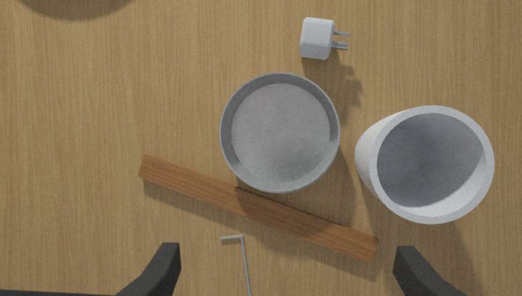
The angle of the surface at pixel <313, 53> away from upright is 2 deg.
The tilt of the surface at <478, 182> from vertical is 1 deg.
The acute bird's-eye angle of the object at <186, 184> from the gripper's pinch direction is 18 deg.
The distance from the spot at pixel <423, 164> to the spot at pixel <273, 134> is 14.0 cm.
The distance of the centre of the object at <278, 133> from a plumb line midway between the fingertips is 5.1 cm.
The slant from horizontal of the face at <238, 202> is 0 deg.
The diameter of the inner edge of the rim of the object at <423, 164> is 6.8 cm.
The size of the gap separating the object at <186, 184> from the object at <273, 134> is 1.3 cm.
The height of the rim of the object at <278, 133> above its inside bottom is 2.4 cm.
